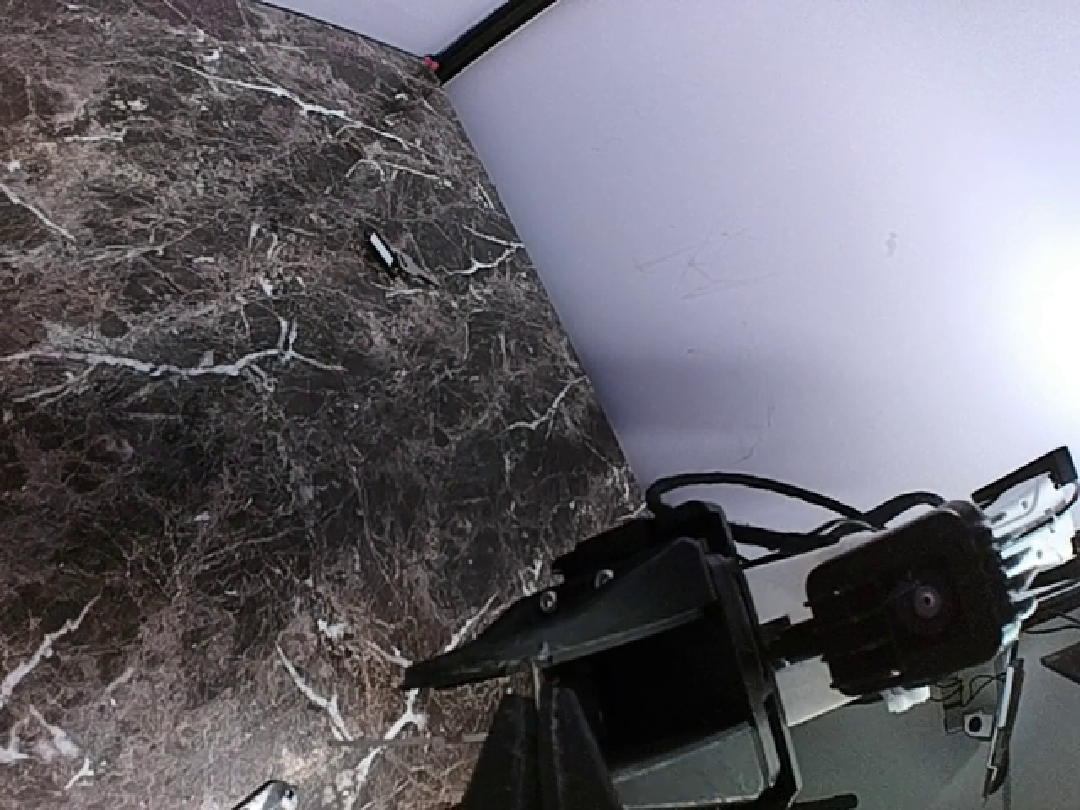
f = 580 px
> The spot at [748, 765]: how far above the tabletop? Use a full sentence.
The spot at [748, 765] is 0.228 m above the tabletop.
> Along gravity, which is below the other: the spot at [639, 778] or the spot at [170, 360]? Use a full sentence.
The one that's lower is the spot at [170, 360].
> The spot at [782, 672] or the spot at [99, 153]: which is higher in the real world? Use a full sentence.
The one that's higher is the spot at [782, 672].
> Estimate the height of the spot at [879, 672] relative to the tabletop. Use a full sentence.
Relative to the tabletop, the height of the spot at [879, 672] is 0.266 m.
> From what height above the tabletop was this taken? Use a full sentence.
The lens's height over the tabletop is 0.279 m.
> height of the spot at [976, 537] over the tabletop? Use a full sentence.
The spot at [976, 537] is 0.294 m above the tabletop.
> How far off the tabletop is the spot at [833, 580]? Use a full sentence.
Measured up from the tabletop, the spot at [833, 580] is at 0.260 m.
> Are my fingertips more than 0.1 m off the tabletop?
Yep.
